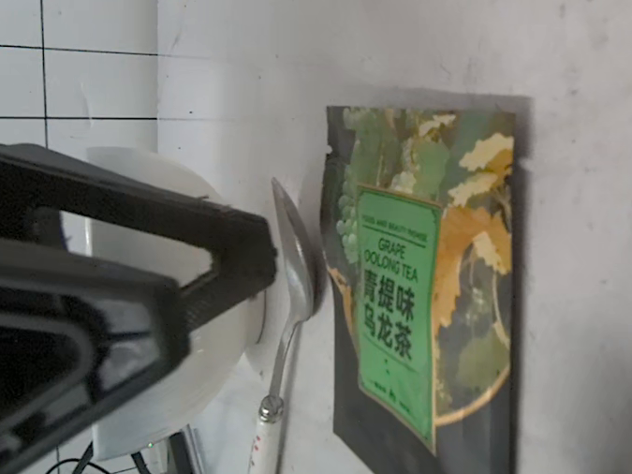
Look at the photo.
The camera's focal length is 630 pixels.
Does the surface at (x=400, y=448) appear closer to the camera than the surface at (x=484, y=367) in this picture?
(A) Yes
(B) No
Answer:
B
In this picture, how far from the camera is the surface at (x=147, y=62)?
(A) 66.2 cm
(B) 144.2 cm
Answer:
A
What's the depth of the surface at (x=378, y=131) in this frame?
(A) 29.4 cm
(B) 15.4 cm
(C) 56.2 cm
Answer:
B
